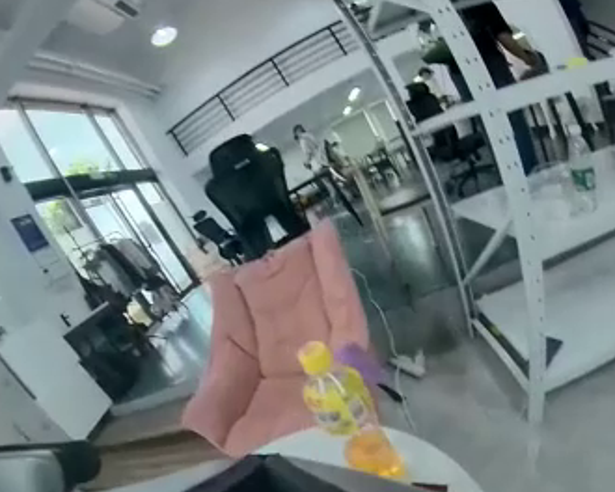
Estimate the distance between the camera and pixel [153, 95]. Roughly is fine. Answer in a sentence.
From where the picture was taken, pixel [153, 95] is about 603 cm away.

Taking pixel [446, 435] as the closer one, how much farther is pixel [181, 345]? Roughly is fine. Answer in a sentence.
With pixel [446, 435] set to zero depth, pixel [181, 345] sits at 163 cm.

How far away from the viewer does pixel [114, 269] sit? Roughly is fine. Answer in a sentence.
The scene depth at pixel [114, 269] is 302 cm.

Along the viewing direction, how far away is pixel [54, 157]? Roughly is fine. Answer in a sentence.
The camera is separated from pixel [54, 157] by 337 cm.

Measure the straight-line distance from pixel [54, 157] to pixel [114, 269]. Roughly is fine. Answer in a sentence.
The Euclidean distance from pixel [54, 157] to pixel [114, 269] measures 228 cm.

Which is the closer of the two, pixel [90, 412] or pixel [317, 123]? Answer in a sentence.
Pixel [90, 412] and pixel [317, 123] differ in depth, and the closer of them is pixel [90, 412].

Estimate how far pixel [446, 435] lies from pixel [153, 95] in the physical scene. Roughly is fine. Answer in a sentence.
The straight-line distance between pixel [153, 95] and pixel [446, 435] is 791 cm.

